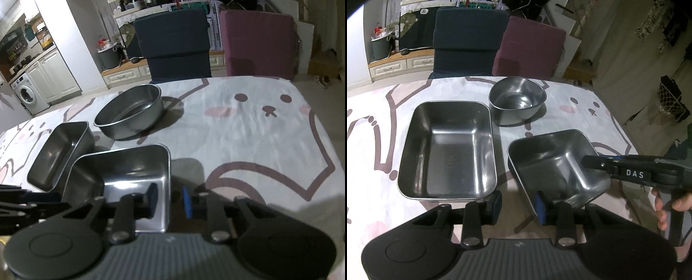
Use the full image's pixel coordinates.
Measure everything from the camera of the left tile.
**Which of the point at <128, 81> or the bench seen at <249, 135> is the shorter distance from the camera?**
bench seen at <249, 135>

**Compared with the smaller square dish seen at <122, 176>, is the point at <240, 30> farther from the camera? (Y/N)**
Y

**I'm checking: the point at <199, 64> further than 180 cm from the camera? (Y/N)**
N

